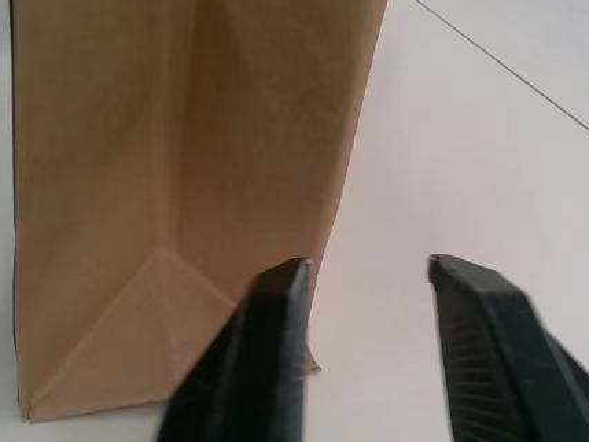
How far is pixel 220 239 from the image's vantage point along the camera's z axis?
164 millimetres

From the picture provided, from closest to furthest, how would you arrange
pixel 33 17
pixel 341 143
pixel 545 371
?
pixel 545 371 < pixel 33 17 < pixel 341 143

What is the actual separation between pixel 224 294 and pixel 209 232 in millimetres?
25

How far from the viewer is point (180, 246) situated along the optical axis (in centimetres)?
17.3

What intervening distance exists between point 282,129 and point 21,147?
5.9 centimetres

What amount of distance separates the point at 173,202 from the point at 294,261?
81 millimetres

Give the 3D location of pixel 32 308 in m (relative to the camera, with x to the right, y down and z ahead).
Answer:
(-0.064, 0.021, 0.136)

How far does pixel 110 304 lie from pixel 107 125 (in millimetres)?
60

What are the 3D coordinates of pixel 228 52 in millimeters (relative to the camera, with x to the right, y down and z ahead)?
(-16, -41, 135)

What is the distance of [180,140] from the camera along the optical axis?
0.148 m

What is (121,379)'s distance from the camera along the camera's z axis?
0.160 metres

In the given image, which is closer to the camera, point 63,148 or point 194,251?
point 63,148

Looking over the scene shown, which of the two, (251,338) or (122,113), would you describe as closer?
(251,338)

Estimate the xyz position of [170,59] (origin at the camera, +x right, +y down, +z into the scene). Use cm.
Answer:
(-2.9, -3.9, 13.2)

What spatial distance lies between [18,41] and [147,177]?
0.055 metres

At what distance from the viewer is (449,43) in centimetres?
39.3

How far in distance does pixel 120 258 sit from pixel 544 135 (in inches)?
10.35

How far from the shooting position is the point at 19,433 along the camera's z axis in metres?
0.162

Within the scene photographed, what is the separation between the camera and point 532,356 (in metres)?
0.064

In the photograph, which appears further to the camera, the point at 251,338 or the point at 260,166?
the point at 260,166

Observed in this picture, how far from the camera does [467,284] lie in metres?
0.078

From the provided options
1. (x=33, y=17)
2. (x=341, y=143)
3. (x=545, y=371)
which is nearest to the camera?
(x=545, y=371)

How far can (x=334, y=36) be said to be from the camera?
0.122 meters
